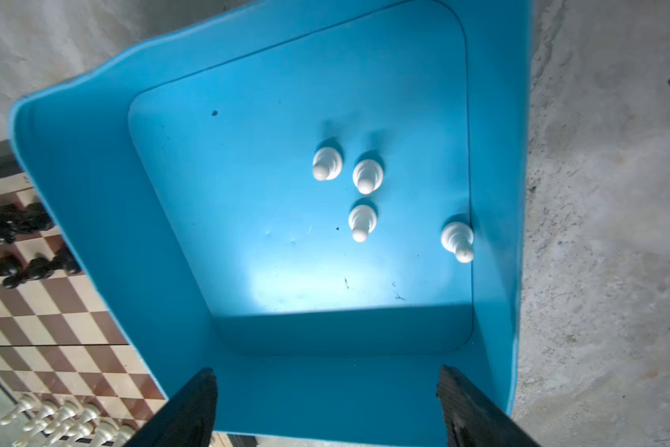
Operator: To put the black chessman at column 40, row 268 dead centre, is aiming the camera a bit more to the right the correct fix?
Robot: No.
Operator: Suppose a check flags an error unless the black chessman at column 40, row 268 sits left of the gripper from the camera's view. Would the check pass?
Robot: Yes.
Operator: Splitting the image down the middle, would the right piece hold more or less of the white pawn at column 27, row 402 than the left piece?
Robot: Less.
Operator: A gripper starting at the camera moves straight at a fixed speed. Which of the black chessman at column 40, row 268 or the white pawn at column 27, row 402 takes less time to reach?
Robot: The black chessman.
